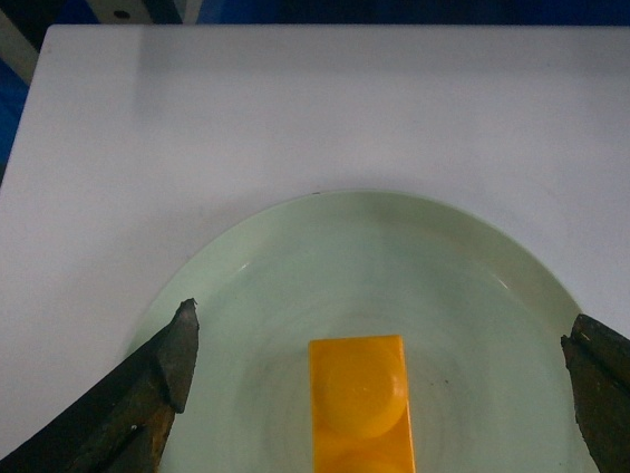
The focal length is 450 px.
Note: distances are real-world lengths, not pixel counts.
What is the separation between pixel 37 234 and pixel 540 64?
249 millimetres

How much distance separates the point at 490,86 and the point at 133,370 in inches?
7.93

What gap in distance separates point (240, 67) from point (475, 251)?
0.144 m

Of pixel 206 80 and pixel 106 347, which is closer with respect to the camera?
pixel 106 347

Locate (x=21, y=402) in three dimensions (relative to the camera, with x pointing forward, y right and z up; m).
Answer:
(0.177, -0.114, -0.065)

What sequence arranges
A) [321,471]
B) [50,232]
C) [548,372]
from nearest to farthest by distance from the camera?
[321,471] < [548,372] < [50,232]

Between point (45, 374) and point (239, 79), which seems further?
point (239, 79)

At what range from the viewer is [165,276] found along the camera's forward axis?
188 mm

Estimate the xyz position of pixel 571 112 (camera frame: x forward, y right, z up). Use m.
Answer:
(0.205, 0.122, 0.060)

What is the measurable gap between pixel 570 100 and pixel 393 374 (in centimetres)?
17.3

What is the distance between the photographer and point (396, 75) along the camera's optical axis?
0.217 m

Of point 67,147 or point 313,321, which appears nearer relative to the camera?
point 313,321

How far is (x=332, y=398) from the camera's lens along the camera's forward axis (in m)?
0.138

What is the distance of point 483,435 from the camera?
0.519ft

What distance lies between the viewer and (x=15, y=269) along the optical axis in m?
0.195

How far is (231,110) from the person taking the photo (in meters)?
0.214

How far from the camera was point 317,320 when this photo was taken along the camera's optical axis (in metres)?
0.176

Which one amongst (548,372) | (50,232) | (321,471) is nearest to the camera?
(321,471)

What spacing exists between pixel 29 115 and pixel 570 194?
0.843 feet

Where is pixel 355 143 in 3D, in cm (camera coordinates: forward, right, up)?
(20.5, 1.8, 4.3)

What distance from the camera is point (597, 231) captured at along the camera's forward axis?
186 millimetres

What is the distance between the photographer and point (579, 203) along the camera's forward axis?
0.624 ft

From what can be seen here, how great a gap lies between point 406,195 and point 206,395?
0.352 ft
